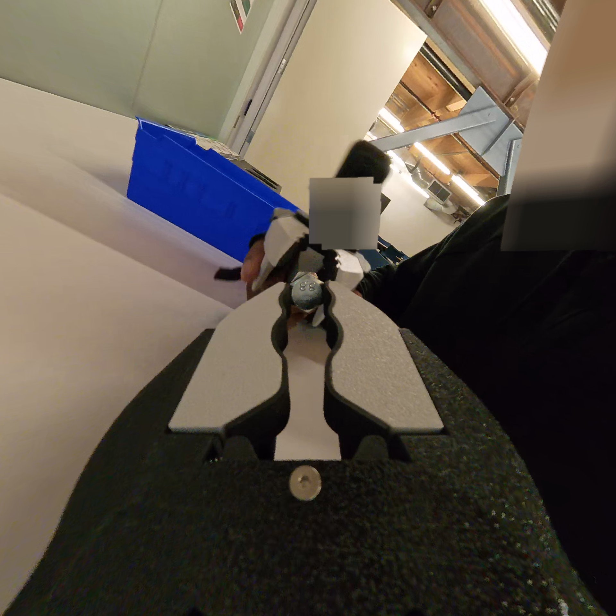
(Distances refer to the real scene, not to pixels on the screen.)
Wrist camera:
(1) Give me the direct distance from the spot at pixel <308, 112> to the spot at pixel <50, 237>. A rough figure will do.
Solution: About 285 centimetres
(2) Checking: how far is the spot at pixel <189, 251> from my camera right now? A rough figure will do.
Solution: About 34 centimetres
(3) is the spot at pixel <93, 312> closer than 40 centimetres to the camera
Solution: Yes
(4) Let me know the depth of the spot at pixel <450, 424>. A rough figure will do.
Solution: About 7 centimetres
(5) From the camera's point of view, how much farther is the spot at pixel <50, 237> than the spot at pixel <544, 453>? A rough figure will do.
Solution: About 3 centimetres
(6) Depth to the spot at pixel <404, 0>, please. A rough figure will do.
Solution: About 245 centimetres
(7) Please tell me the depth of the spot at pixel <308, 112> as seen from the camera. A rough figure will do.
Solution: About 243 centimetres
